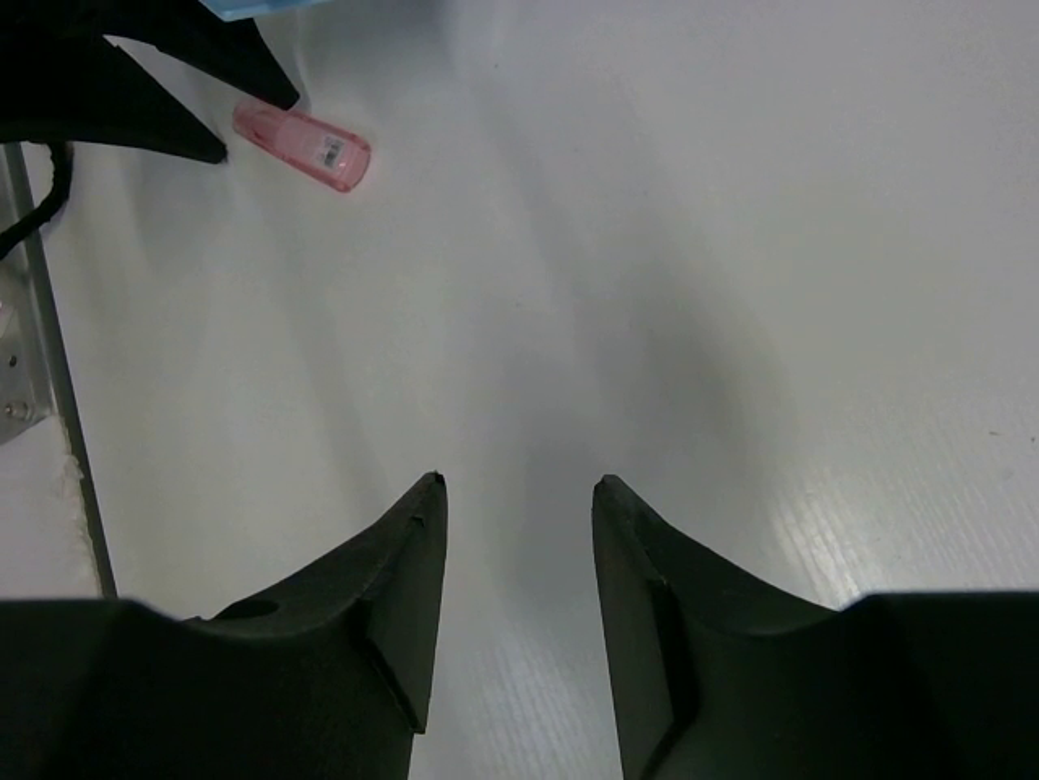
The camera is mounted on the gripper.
estimated width of the pink marker at (333,155) ... 0.026 metres
the pink marker at (333,155) z distance from camera ... 0.309 metres
